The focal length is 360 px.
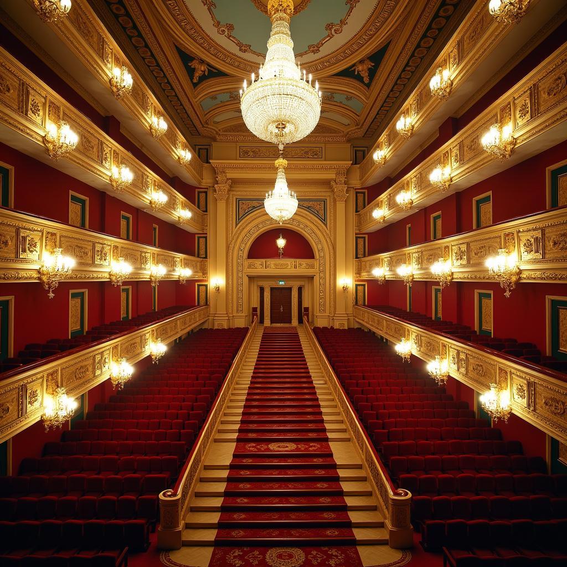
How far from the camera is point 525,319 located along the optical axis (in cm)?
794

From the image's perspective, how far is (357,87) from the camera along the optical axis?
49.5 feet

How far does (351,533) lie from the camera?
612 centimetres

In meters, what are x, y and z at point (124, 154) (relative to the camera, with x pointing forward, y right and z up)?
(9.42, -4.21, 3.42)

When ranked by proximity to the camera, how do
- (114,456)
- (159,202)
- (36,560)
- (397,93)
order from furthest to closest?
(397,93), (159,202), (114,456), (36,560)

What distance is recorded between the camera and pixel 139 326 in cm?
934

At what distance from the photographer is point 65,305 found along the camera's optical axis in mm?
8617

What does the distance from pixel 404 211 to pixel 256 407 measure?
8.52 m

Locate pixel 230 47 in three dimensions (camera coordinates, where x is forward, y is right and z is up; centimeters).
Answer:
(1302, -195, 862)

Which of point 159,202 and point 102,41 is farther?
point 159,202

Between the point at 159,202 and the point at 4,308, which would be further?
the point at 159,202

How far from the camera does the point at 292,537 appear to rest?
5980mm

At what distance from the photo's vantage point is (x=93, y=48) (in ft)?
25.6

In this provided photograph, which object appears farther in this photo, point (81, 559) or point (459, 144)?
point (459, 144)

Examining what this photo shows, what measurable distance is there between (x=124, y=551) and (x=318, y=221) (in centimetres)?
1639

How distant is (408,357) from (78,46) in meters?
11.2

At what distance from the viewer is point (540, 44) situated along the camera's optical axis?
23.7ft

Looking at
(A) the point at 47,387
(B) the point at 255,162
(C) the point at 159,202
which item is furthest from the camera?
(B) the point at 255,162

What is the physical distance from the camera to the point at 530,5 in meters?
5.92

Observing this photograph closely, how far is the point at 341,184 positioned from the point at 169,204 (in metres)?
9.33

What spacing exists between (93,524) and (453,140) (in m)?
10.7

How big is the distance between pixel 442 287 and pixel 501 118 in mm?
4826

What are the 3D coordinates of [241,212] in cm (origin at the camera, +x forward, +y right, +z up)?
(1909, -224, 378)
